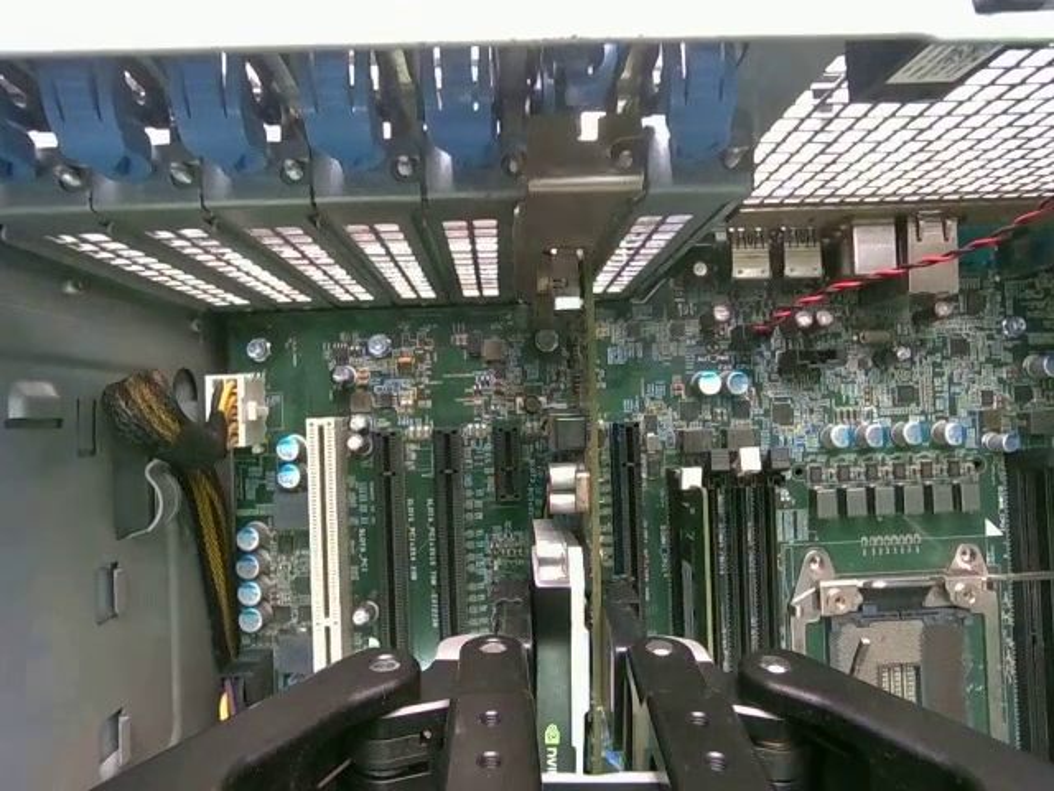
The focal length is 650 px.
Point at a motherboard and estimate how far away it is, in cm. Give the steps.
Pixel: (807, 478)
Opposite edges: (236, 491), (1013, 491)
Size in the image = 1013 - 236 = 777 px
True size ~ 27.6 cm
Distance = focal length * true size / size in the image = 650 * 27.6 / 777 = 23.1 cm
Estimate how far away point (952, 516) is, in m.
0.230
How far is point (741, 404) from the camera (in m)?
0.228
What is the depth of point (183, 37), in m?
0.077
